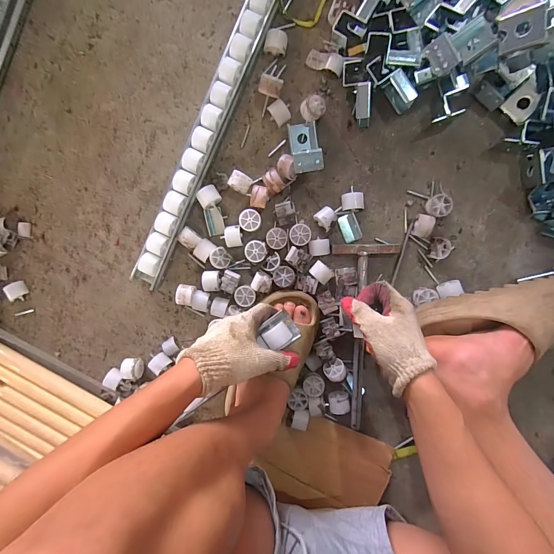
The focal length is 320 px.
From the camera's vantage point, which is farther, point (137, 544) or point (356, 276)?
point (356, 276)

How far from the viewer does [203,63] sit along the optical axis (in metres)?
0.519

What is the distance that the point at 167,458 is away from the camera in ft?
0.821

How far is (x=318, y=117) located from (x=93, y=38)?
0.393 m

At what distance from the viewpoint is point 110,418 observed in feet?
0.993

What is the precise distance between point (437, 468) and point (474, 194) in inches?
15.92

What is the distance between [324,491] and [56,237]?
2.098ft

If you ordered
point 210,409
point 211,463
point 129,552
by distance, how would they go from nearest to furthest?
point 129,552
point 211,463
point 210,409

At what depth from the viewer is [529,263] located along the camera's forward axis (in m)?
0.507

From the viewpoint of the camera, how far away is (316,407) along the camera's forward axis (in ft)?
1.704

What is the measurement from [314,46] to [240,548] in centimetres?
65.1

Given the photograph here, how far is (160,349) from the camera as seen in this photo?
0.571 m

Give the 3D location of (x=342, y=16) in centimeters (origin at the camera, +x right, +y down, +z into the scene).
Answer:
(9.6, -37.8, 46.4)

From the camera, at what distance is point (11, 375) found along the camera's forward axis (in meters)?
0.583

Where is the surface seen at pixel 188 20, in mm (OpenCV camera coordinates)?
(-142, -412, 513)

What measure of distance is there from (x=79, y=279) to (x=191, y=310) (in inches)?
8.34

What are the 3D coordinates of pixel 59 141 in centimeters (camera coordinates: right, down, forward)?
(-37.3, -23.2, 54.8)

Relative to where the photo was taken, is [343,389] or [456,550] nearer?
[456,550]

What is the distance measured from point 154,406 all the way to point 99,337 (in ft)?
1.086

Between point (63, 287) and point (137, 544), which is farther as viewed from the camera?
point (63, 287)

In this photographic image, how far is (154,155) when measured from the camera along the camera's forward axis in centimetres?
53.8

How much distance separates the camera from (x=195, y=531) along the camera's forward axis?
21.7cm

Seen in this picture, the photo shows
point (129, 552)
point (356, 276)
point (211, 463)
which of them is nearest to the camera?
point (129, 552)
